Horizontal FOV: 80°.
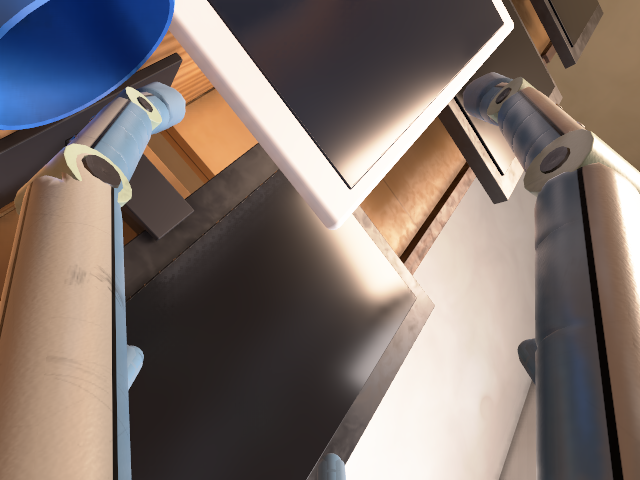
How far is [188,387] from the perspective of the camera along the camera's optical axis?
457 mm

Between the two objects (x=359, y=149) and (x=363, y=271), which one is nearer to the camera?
(x=359, y=149)

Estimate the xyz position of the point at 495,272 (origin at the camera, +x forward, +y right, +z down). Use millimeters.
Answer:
(2378, 1097, 203)

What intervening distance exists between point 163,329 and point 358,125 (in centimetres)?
33.1

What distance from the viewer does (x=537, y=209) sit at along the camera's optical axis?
66 mm

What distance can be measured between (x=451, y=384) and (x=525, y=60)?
156.1cm

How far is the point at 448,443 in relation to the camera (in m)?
1.892

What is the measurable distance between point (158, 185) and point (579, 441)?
49.9 centimetres

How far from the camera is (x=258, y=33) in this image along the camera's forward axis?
10.10 inches

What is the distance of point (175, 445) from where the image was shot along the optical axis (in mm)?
438

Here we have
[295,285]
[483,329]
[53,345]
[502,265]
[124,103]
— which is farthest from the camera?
[502,265]

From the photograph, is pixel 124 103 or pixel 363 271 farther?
pixel 363 271

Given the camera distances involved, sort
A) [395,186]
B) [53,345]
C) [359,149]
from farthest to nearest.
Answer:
[395,186] > [359,149] > [53,345]

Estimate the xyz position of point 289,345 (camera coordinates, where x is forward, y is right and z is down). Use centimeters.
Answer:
(54.0, -4.3, 15.0)

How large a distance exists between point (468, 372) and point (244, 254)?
1924 millimetres

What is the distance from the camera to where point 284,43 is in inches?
10.54

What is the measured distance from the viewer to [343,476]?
0.628ft

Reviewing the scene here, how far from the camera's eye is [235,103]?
0.796 ft

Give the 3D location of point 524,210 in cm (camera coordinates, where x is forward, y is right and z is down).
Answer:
(271.3, 145.8, -21.0)

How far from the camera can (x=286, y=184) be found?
0.586 m

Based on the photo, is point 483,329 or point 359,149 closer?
point 359,149

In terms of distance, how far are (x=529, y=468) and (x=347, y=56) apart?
2.421m

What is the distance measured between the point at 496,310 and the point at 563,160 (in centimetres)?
251.1
